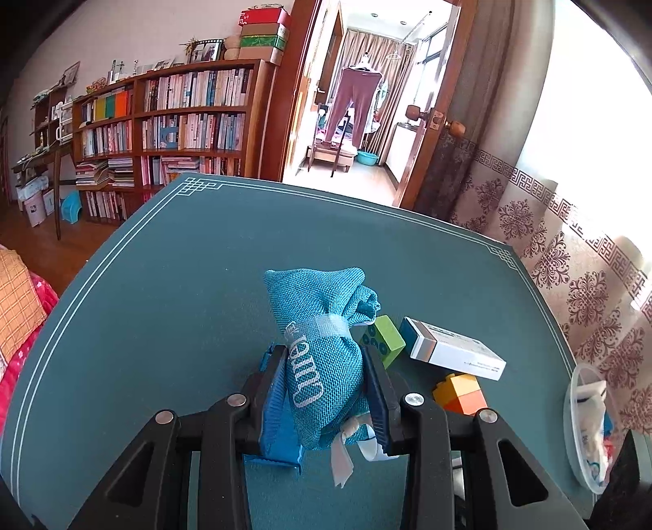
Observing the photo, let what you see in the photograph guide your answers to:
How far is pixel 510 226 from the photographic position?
595 millimetres

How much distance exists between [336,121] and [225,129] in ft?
5.452

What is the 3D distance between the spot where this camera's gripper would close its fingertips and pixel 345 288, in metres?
0.035

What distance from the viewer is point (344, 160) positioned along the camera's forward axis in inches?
120.02

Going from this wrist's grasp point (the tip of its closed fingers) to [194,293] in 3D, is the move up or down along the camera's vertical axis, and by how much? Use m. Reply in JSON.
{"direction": "up", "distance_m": 0.028}

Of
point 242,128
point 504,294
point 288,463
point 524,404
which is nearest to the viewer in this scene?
point 288,463

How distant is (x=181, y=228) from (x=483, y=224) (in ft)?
3.027

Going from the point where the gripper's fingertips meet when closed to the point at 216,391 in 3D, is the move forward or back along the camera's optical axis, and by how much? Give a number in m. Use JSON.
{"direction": "forward", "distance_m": 0.041}

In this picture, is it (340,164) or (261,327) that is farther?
(340,164)

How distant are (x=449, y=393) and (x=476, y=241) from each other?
15.64 inches

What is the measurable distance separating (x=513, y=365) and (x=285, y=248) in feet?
1.098

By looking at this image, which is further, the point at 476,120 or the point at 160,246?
the point at 476,120

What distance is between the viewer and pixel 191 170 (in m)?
1.173

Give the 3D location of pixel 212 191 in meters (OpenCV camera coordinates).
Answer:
(-0.201, -0.167, 0.383)

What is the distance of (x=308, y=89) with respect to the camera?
73.11 inches

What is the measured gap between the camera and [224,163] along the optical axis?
1164mm

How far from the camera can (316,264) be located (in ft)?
0.986

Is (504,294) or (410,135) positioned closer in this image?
(504,294)

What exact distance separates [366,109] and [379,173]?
5.011 ft

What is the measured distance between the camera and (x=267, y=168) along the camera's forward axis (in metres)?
1.334

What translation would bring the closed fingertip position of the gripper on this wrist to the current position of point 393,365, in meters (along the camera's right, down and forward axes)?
(0.062, 0.040, 0.092)

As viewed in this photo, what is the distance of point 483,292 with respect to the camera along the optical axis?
34.2cm

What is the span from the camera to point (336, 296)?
0.128 metres

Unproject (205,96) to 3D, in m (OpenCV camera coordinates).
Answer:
(-0.637, -0.993, 0.912)

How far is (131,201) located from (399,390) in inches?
74.22

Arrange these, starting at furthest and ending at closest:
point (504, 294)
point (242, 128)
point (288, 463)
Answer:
point (242, 128) → point (504, 294) → point (288, 463)

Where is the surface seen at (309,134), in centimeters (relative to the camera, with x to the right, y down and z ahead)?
(-22.7, -184.8, 264.2)
